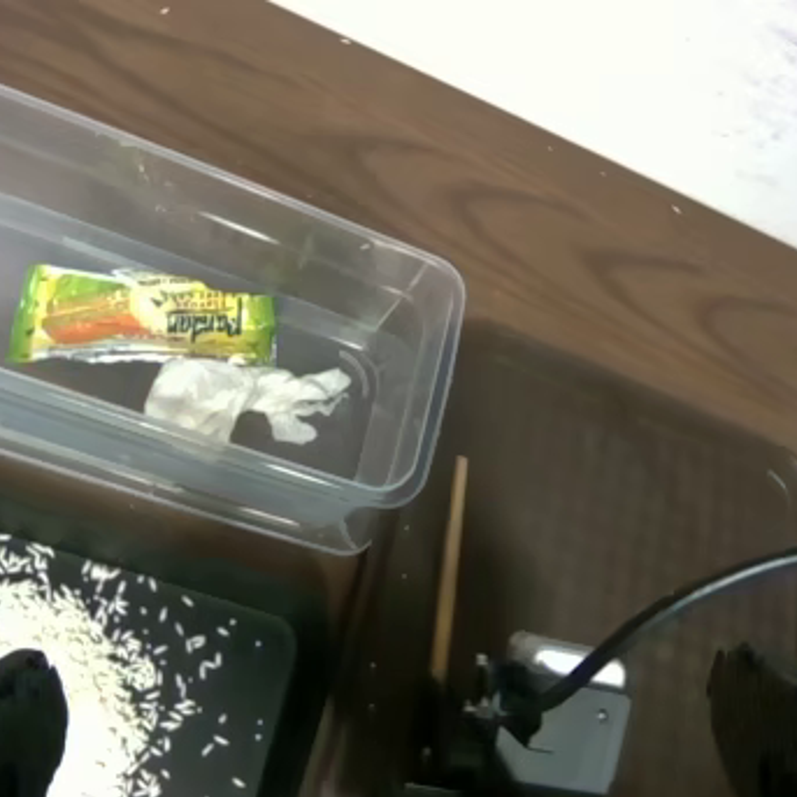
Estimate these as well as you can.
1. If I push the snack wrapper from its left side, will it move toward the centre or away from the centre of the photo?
toward the centre
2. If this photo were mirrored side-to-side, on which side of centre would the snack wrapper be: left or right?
right
